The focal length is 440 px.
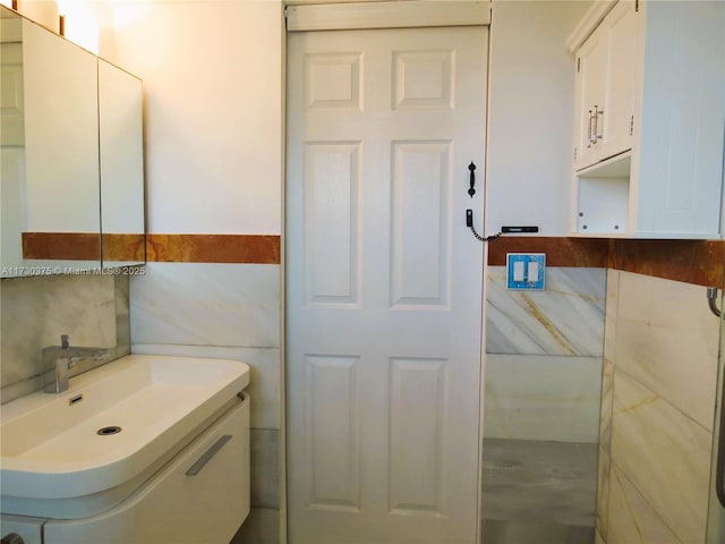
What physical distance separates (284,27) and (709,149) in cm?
141

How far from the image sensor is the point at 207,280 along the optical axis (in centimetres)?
167

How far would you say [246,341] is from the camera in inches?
65.7

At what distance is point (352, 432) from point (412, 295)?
596 mm

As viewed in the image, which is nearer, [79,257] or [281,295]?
[79,257]

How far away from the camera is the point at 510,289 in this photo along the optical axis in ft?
5.16

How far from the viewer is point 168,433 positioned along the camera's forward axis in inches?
41.9

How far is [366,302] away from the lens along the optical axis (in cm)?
172

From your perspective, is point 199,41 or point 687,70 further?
point 199,41

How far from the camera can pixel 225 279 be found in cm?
166

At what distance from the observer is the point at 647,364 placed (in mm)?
1271

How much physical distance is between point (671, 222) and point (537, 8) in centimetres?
94

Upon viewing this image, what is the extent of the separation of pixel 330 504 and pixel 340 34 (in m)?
1.84

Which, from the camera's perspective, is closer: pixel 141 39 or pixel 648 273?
pixel 648 273

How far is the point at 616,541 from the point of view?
1.44m

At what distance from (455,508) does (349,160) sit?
4.64ft

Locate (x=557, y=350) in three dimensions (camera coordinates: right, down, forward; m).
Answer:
(0.70, 0.28, 1.58)

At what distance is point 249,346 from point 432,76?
4.01 ft

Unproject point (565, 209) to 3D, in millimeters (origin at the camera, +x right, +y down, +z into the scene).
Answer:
(711, -220, 1547)

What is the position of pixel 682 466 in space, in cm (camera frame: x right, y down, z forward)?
(79, 48, 109)

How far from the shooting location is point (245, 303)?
166 centimetres

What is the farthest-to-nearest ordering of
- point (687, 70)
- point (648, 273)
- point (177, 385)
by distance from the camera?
point (177, 385) → point (648, 273) → point (687, 70)

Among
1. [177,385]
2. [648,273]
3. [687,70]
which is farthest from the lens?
[177,385]
